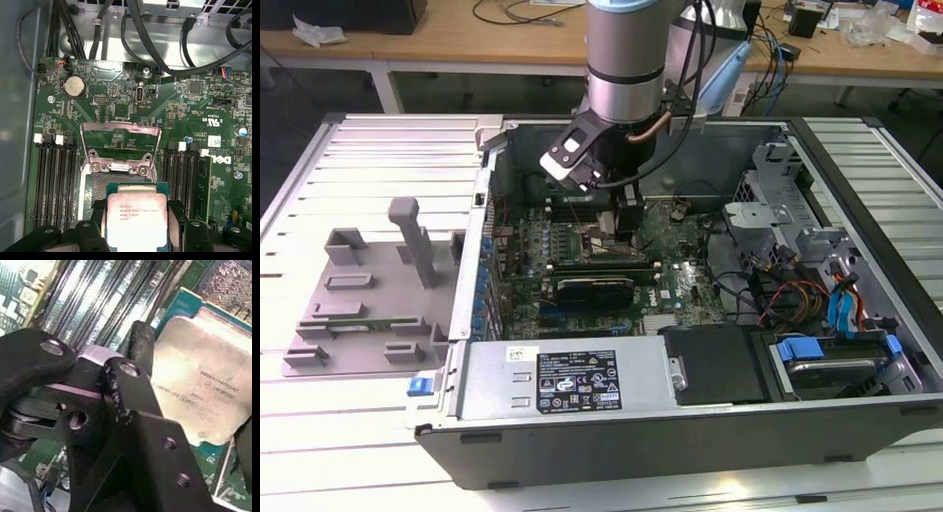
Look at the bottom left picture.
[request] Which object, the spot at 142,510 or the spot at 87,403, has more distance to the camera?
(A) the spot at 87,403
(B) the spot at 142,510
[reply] A
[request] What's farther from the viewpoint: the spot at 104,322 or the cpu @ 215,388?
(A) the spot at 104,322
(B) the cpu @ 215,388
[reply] A
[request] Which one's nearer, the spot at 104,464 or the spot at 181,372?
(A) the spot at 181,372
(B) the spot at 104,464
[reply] B
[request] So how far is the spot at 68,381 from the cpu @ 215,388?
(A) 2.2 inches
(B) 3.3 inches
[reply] A
